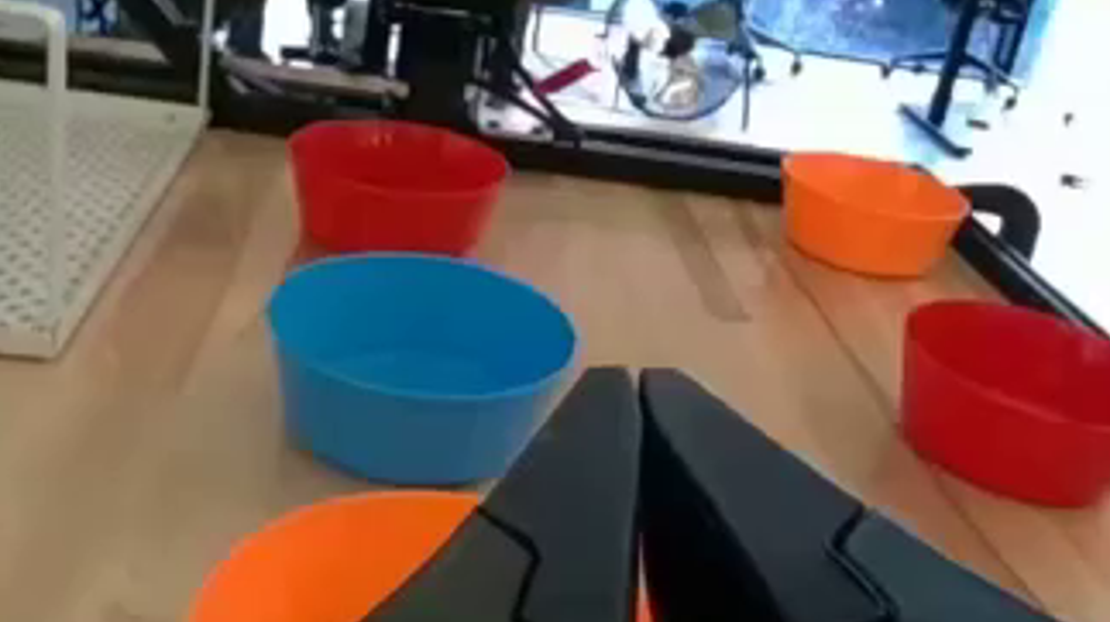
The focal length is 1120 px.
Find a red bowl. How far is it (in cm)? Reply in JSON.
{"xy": [390, 204], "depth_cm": 55.8}
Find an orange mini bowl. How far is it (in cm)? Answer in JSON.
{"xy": [871, 211], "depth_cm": 67.4}
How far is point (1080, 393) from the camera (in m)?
0.524
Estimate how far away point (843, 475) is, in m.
0.464
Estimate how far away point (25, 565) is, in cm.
33.3
